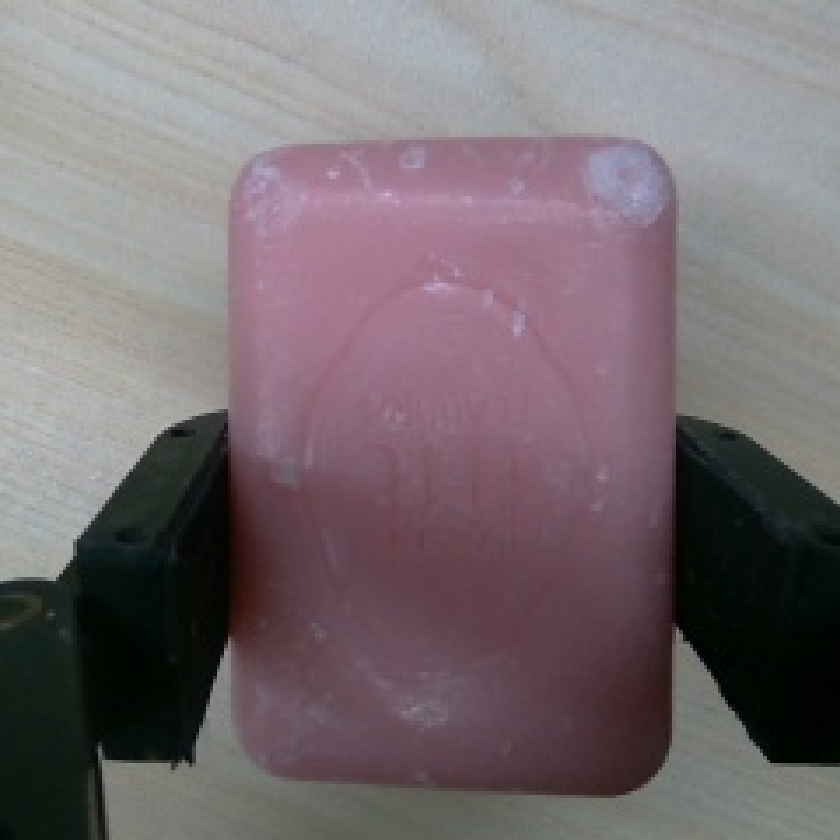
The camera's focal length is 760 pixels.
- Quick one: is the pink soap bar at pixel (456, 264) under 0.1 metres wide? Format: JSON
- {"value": true}
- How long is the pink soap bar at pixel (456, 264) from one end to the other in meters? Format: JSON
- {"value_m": 0.071}
